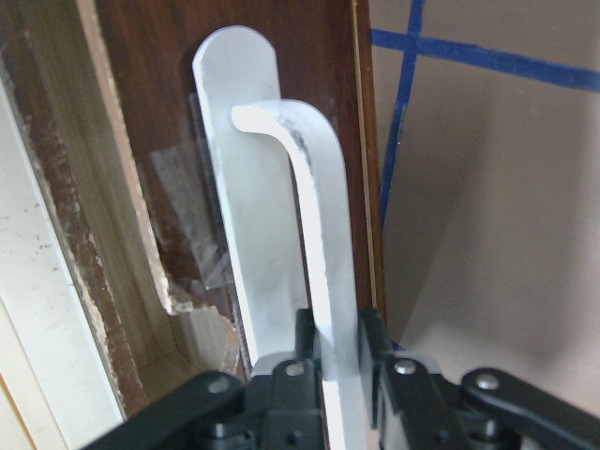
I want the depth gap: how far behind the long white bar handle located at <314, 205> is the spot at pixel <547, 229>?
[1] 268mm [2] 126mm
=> 2
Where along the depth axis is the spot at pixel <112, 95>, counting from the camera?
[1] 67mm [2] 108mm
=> 2
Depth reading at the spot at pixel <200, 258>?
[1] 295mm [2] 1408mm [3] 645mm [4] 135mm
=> 4
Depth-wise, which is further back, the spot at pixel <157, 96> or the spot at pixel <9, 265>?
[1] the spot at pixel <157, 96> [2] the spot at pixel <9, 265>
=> 2
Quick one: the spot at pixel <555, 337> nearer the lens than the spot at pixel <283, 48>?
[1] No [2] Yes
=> 1
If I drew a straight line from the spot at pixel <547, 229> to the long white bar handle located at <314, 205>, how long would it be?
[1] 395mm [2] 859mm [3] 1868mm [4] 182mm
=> 4
